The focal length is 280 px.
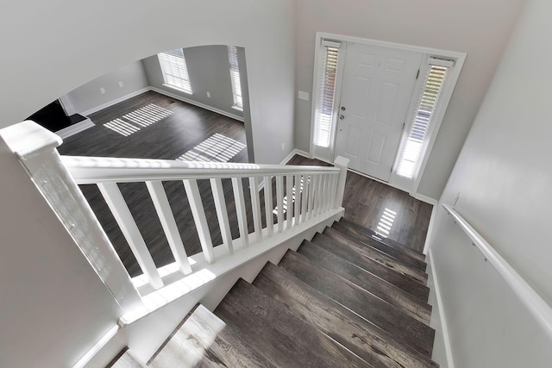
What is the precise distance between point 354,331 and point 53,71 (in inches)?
86.8

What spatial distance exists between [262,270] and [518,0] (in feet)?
10.5

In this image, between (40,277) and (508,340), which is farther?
(508,340)

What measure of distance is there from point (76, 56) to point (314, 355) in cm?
205

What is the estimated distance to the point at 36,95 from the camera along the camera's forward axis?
151 cm

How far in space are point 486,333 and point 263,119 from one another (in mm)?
3165

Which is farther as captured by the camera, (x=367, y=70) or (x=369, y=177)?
(x=369, y=177)

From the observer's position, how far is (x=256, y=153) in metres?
3.91

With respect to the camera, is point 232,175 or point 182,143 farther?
point 182,143

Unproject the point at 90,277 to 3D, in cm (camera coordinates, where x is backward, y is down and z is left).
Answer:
(-79, 26, 52)

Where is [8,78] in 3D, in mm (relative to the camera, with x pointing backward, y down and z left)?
(-1384, -513, 1307)

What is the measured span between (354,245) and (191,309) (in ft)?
6.47

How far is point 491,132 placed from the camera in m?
2.28

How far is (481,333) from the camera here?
4.26ft

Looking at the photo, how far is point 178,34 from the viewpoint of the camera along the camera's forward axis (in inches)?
87.0

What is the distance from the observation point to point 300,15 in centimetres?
373

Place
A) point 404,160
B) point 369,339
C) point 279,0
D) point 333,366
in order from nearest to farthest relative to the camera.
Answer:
1. point 333,366
2. point 369,339
3. point 279,0
4. point 404,160

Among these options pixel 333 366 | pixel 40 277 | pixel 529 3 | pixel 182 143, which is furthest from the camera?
pixel 182 143

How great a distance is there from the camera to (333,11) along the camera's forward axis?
3475 mm

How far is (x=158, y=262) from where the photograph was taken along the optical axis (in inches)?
125

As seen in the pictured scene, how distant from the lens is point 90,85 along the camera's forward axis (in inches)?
231

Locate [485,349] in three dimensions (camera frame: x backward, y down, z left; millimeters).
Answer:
(-1219, 712, -899)

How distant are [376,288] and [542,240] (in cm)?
131
